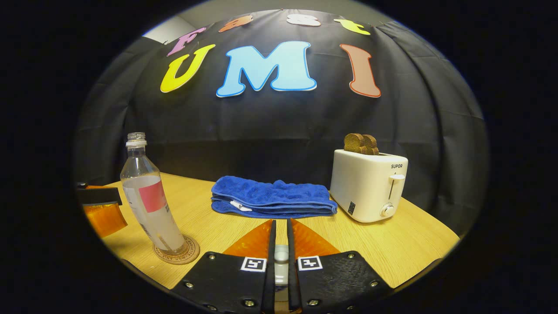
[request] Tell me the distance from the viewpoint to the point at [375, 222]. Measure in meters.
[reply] 0.235 meters
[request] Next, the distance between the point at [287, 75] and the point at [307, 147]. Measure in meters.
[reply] 0.297 meters
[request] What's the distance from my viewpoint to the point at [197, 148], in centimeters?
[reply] 45.9 centimeters
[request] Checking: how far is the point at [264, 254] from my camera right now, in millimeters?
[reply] 75 millimeters
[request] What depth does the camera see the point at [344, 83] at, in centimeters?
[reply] 39.8 centimeters
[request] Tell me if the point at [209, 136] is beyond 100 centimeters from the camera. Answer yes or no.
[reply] no
